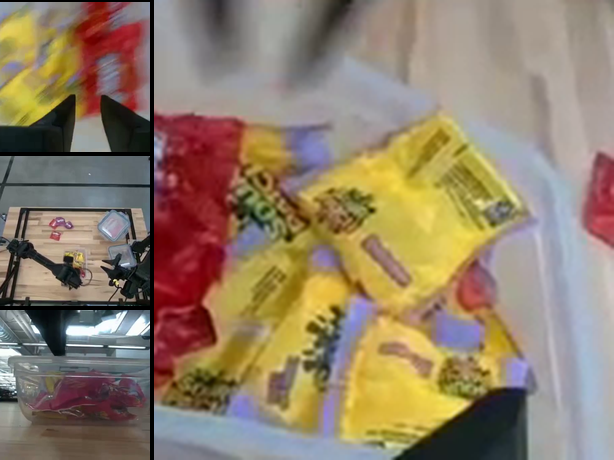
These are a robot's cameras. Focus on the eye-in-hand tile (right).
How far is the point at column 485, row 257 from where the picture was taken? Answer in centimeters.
41.2 centimeters.
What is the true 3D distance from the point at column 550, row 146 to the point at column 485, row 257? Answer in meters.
0.167 meters.
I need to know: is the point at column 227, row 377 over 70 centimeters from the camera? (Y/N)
N.
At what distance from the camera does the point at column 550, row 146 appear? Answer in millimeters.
554 millimeters.
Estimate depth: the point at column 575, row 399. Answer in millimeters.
371 millimeters.
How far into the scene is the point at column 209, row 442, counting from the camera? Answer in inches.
11.1 inches.
